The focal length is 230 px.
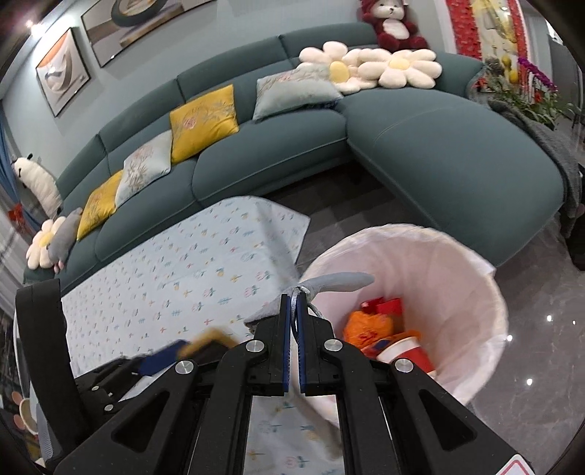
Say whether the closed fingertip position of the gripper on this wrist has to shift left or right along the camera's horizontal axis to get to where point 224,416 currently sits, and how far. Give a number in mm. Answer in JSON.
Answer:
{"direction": "left", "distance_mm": 20}

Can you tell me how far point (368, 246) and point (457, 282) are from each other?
13.8cm

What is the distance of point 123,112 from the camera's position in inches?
39.77

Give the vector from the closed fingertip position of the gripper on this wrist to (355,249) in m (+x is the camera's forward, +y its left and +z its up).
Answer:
(0.157, -0.078, 0.032)

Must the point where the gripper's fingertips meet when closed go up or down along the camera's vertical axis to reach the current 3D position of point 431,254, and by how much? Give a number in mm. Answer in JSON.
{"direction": "up", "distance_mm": 25}

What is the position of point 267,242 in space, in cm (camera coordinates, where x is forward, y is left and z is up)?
(38.7, 4.6, 0.6)

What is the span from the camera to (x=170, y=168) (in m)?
0.970

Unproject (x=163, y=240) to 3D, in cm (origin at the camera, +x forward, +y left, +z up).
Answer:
(49.4, 32.0, 1.3)

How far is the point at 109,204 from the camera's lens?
957mm

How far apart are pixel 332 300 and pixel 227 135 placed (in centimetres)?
96.3

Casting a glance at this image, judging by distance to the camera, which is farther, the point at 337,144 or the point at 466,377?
the point at 337,144

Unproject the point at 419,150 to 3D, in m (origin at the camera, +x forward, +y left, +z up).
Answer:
(0.496, -0.332, 0.253)

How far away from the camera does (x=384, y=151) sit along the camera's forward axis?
0.608 metres

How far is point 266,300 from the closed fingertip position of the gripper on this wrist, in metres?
0.175

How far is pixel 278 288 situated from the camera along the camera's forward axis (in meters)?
0.313

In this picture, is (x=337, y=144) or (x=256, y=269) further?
(x=337, y=144)

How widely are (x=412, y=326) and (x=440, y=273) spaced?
129 millimetres

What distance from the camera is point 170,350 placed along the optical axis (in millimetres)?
160

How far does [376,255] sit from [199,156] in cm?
100.9

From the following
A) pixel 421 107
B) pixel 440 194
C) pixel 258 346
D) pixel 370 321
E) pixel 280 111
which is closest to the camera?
pixel 258 346

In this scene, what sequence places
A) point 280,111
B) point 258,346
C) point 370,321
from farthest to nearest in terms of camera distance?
point 280,111, point 370,321, point 258,346

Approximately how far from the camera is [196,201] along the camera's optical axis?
874 mm

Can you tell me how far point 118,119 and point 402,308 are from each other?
1.836m

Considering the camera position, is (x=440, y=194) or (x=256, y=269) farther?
(x=440, y=194)

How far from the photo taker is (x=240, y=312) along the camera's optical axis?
0.971ft

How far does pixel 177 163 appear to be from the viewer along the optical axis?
1.027 m

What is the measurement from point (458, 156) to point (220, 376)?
2.069 feet
